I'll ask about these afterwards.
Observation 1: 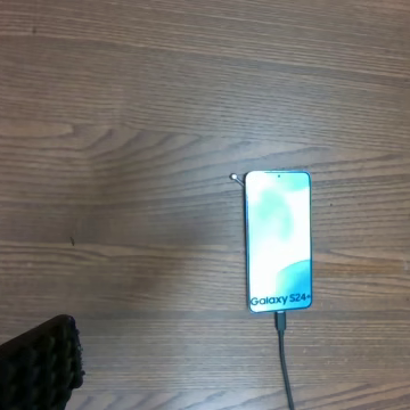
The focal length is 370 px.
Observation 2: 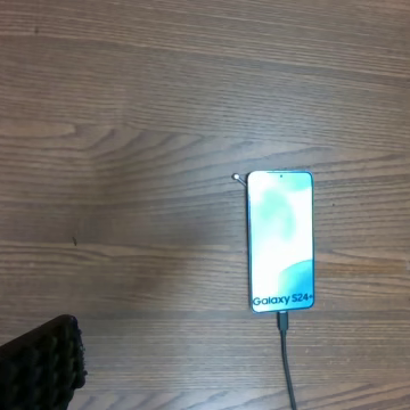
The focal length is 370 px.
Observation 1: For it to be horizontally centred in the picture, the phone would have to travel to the left.
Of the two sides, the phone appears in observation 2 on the right.
